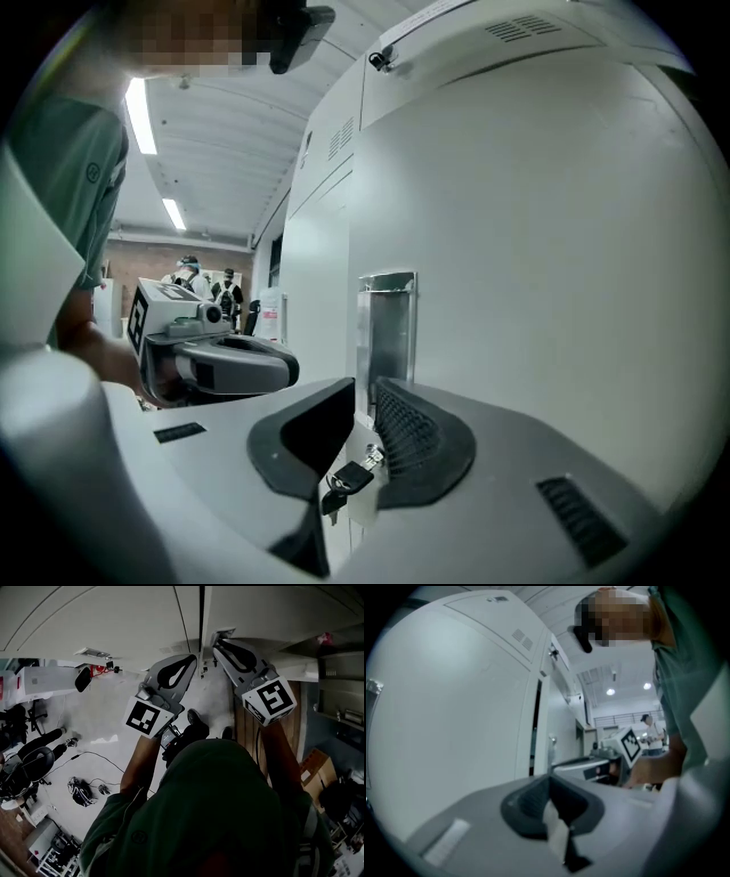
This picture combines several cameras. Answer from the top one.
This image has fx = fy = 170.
I need the actual distance from the point at (475, 188) to the point at (244, 187), not the on-screen one. (Unit: millimeters) Leave out the unit. Answer: 2945
Which is more close to camera, the point at (221, 209) or the point at (244, 187)? Answer: point at (244, 187)
I need to know which is nearer the camera, the point at (336, 388) or the point at (236, 207). Answer: point at (336, 388)
Measure the straight-line distance from the point at (438, 418) to the point at (483, 372). (Unit: millimeters) Leave out the unit. Answer: 50
